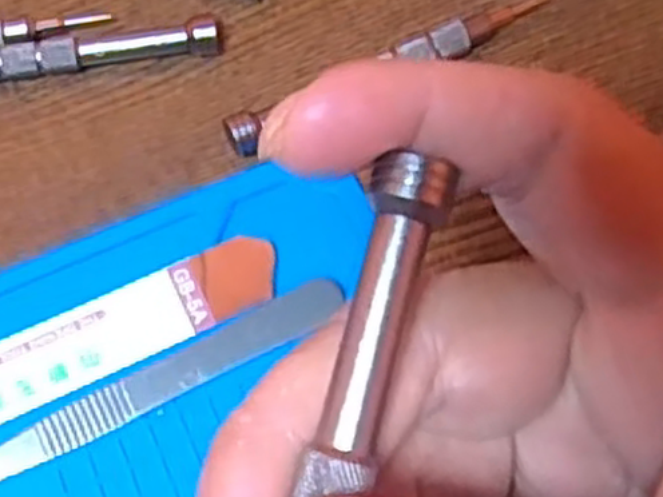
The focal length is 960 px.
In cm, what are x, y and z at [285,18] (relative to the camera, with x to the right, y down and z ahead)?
(-1.4, -7.0, 28.8)

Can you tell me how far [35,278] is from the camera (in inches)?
9.72

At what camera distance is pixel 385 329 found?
132 mm

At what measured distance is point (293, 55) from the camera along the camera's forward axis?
282mm

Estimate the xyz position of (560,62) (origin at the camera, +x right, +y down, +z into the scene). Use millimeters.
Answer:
(66, -55, 284)

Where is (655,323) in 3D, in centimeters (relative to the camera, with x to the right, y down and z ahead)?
(4.1, 0.9, 13.0)

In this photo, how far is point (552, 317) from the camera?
0.469 ft

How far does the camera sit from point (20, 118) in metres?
0.270

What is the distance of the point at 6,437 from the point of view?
0.761ft

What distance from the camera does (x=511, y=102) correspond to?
0.129 metres

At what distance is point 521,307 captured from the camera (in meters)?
0.143

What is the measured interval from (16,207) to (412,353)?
0.158m

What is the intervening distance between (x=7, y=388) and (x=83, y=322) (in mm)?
24

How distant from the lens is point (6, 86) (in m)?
0.274
